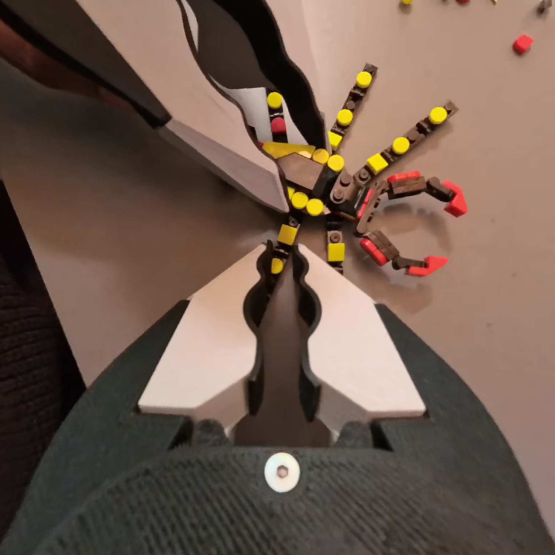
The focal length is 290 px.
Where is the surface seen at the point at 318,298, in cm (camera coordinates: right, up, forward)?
(1.4, -0.7, 9.6)

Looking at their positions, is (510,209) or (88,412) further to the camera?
(510,209)

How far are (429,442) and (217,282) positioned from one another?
0.248ft

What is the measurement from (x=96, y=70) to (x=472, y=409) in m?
0.12

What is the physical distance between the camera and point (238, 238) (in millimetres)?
159

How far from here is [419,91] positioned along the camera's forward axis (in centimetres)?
15.9

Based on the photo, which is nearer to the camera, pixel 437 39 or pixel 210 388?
pixel 210 388

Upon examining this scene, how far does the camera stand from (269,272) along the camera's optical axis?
0.13 m

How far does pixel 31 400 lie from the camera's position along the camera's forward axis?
0.14m

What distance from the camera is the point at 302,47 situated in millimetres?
114

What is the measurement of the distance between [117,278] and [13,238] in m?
0.07

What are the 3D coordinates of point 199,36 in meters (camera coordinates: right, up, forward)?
(-0.035, 0.109, 0.131)

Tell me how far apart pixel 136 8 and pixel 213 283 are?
8.1 cm

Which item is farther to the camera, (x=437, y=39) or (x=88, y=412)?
(x=437, y=39)

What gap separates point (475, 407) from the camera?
0.209 ft

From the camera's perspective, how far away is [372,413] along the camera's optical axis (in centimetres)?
6.3

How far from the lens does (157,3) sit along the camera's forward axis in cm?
8.2

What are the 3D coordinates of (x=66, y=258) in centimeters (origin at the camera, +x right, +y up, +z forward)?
(-11.7, 1.1, 16.5)

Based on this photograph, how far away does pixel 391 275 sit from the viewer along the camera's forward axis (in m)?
0.15

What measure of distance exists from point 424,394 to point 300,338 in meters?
0.09

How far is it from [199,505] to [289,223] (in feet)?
0.39
